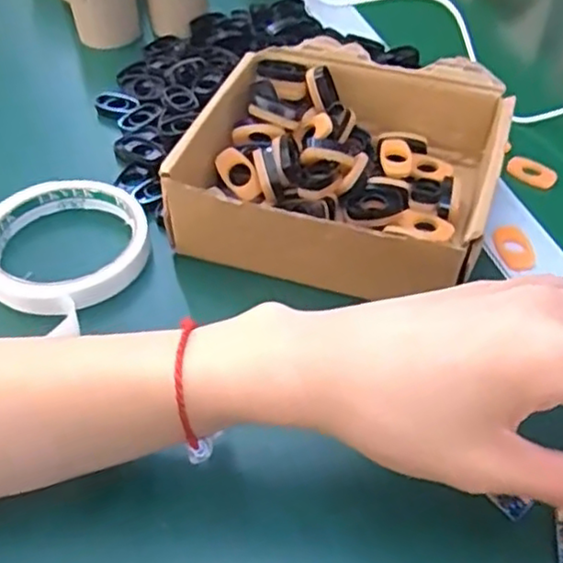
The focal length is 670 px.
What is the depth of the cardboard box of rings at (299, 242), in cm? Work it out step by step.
Edges: (158, 171), (501, 169)
Physical span ≈ 19.9 cm
Span in the image = √((501 - 158)² + (171 - 169)²) = 343 px
Distance from the camera = focal length × physical span / span in the image = 670 × 19.9 / 343 = 38.9 cm
